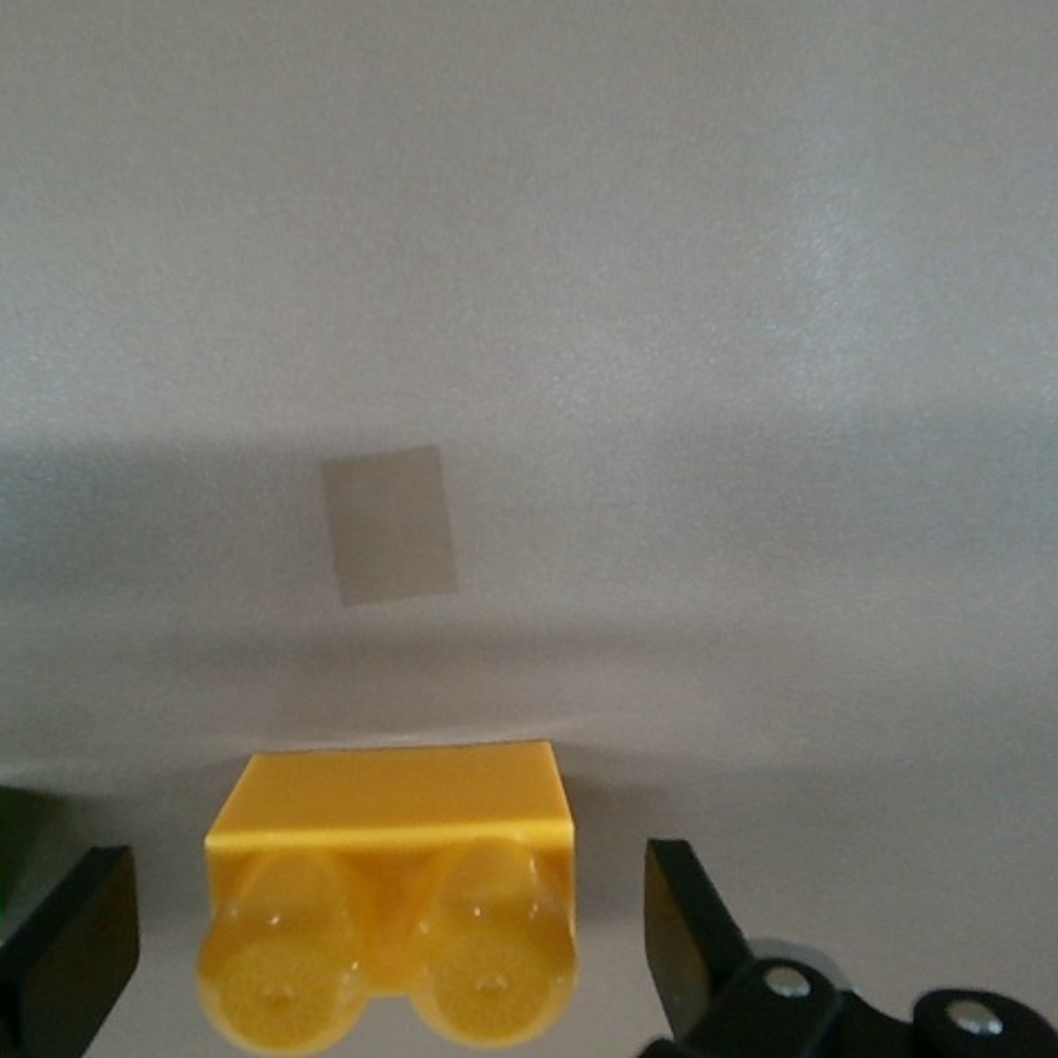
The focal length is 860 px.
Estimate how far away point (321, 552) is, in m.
0.17
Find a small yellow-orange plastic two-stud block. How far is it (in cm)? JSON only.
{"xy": [410, 870], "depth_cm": 14.4}
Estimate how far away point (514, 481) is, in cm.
17.2
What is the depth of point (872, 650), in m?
0.18
